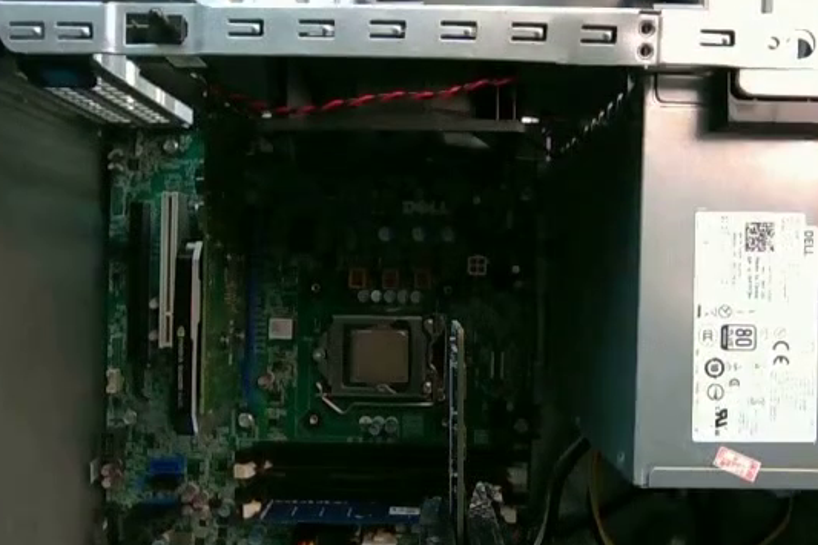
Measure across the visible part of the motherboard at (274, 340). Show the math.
Actual size ≈ 24.5 cm
Endpoints: (107, 336), (537, 348)
Size in pixels = √((537 − 107)² + (348 − 336)²) = 430 px
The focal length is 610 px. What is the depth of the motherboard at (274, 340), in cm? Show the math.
Depth = focal length × actual size / size in pixels = 610 × 24.5 / 430 = 34.8 cm
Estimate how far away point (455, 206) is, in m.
0.345
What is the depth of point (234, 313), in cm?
31.3
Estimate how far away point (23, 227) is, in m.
0.279
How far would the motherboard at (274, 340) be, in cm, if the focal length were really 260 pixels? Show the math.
Depth = focal length × actual size / size in pixels = 260 × 24.5 / 430 = 14.8 cm
